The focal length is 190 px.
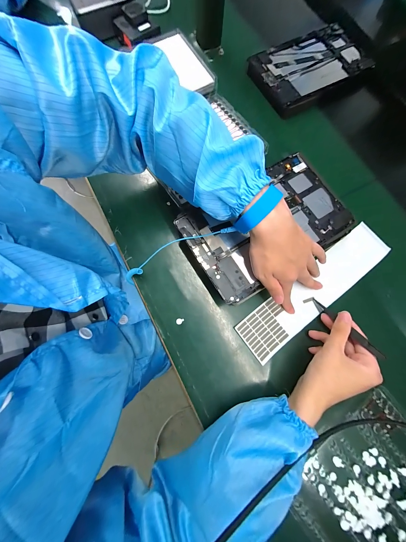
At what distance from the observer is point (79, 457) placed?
0.647 ft

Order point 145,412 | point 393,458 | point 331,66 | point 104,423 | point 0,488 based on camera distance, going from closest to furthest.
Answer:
point 0,488
point 104,423
point 393,458
point 331,66
point 145,412

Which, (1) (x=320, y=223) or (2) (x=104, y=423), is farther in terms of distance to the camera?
(1) (x=320, y=223)

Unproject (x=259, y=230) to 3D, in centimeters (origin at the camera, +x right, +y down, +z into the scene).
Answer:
(6.4, -4.6, 22.0)

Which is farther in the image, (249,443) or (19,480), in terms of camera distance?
(249,443)

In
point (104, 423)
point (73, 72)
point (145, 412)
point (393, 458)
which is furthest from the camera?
point (145, 412)

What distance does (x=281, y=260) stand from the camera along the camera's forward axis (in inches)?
9.27

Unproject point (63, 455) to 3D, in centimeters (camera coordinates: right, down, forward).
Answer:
(-13.4, 17.7, 18.5)

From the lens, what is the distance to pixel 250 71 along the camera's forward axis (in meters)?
0.430

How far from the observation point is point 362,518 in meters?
0.256

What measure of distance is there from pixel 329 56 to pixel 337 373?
0.641 m

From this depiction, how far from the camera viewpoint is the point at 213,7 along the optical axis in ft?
1.625

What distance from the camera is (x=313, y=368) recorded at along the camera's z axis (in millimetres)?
259

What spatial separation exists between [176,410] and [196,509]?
863mm

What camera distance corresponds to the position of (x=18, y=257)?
170mm

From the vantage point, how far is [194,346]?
0.303 metres

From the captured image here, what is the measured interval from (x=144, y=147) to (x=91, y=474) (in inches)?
14.35

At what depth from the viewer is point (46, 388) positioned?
7.58 inches

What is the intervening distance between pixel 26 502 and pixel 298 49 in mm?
813

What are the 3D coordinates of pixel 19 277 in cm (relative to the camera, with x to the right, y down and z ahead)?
(-15.0, 0.6, 15.8)

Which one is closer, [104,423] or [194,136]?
[194,136]

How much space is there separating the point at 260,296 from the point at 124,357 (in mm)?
240

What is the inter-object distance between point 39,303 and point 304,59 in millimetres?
662
